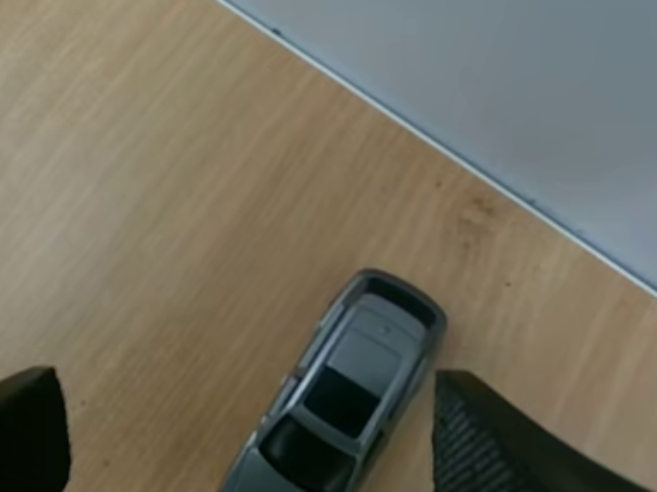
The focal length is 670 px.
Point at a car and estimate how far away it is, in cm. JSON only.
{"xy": [295, 474], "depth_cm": 13.8}
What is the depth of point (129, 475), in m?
0.152
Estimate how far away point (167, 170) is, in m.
0.169
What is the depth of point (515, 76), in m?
0.129
